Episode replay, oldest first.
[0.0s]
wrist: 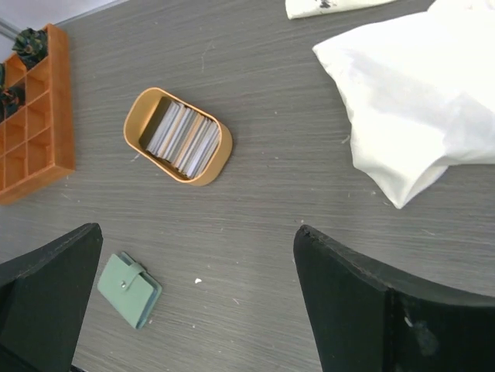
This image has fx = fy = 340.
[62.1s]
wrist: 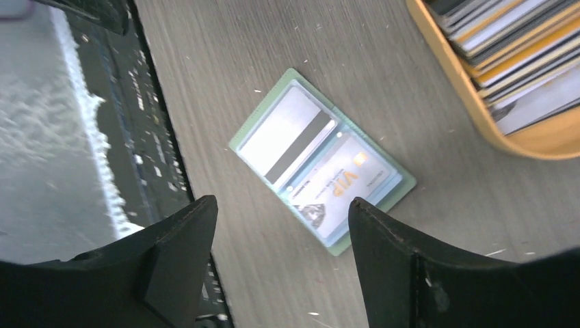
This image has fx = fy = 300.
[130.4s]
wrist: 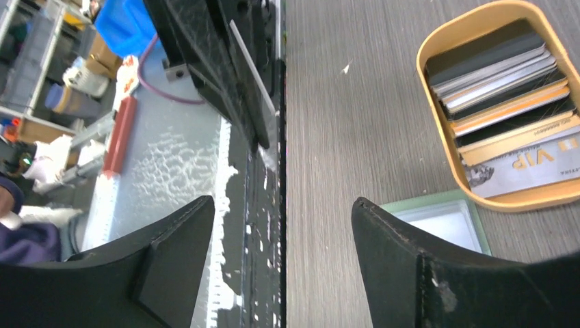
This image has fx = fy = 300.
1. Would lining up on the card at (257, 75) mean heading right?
no
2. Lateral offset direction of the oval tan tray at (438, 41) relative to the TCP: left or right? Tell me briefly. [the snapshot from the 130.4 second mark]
Right!
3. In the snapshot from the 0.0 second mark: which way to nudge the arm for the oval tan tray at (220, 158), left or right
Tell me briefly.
Looks like right.
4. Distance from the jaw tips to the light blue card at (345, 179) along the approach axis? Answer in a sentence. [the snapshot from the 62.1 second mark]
The light blue card at (345, 179) is 8.0 cm ahead.
